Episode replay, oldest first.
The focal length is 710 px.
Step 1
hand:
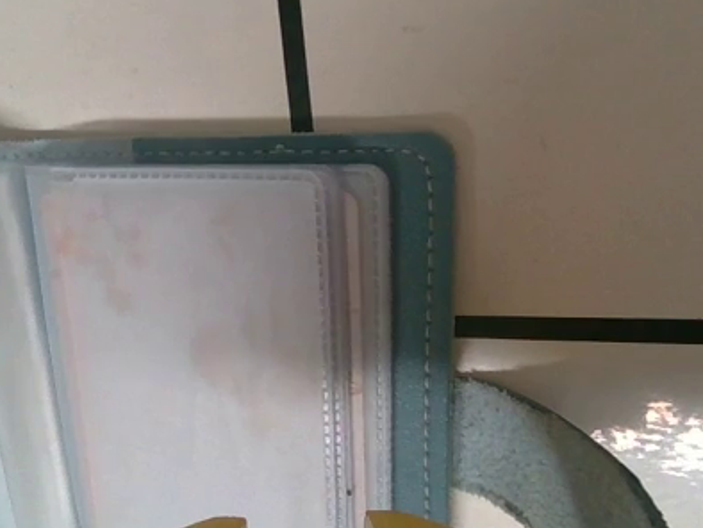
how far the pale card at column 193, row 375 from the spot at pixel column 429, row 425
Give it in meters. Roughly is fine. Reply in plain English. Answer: Taking depth into account, the pale card at column 193, row 375 and the spot at pixel column 429, row 425 are 0.04 metres apart.
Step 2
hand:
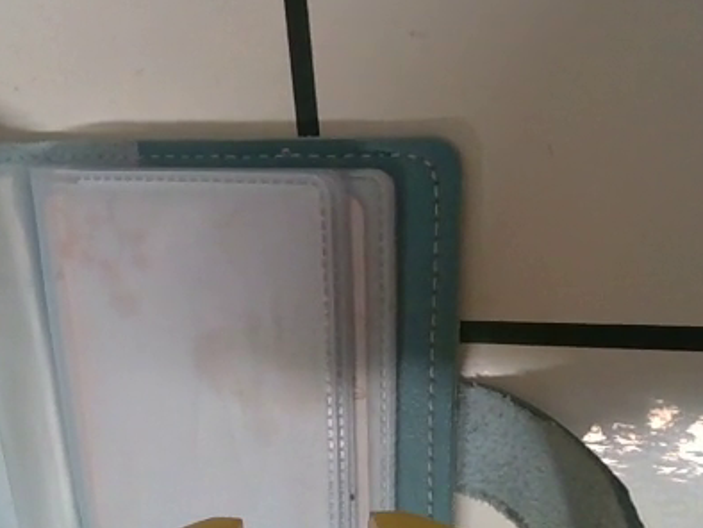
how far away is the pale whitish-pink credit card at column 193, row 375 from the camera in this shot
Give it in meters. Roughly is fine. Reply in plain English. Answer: In this image, the depth of the pale whitish-pink credit card at column 193, row 375 is roughly 0.13 metres.
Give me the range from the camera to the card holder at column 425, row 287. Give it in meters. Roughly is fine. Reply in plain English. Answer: Relative to the camera, the card holder at column 425, row 287 sits at a depth of 0.12 metres.
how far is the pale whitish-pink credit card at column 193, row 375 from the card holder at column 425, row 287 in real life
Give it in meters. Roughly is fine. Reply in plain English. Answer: The direct distance between the card holder at column 425, row 287 and the pale whitish-pink credit card at column 193, row 375 works out to 0.05 metres.
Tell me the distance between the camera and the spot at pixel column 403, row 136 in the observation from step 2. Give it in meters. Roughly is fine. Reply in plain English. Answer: The scene depth at the spot at pixel column 403, row 136 in the observation from step 2 is 0.11 metres.
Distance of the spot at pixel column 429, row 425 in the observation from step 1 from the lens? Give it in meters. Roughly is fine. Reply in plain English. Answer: The distance between the lens and the spot at pixel column 429, row 425 in the observation from step 1 is 0.12 metres.
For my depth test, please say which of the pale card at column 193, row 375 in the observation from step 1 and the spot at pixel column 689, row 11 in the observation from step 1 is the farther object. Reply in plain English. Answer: Comparing the pale card at column 193, row 375 in the observation from step 1 with the spot at pixel column 689, row 11 in the observation from step 1, the object at greater depth is the pale card at column 193, row 375 in the observation from step 1.
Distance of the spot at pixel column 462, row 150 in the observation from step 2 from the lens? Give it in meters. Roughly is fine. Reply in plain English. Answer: The estimated depth of the spot at pixel column 462, row 150 in the observation from step 2 from the camera is 0.11 metres.
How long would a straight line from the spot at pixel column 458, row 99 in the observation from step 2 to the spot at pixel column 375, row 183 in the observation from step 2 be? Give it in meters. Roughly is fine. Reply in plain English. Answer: Measured point to point, the spot at pixel column 458, row 99 in the observation from step 2 and the spot at pixel column 375, row 183 in the observation from step 2 are 0.02 metres apart.
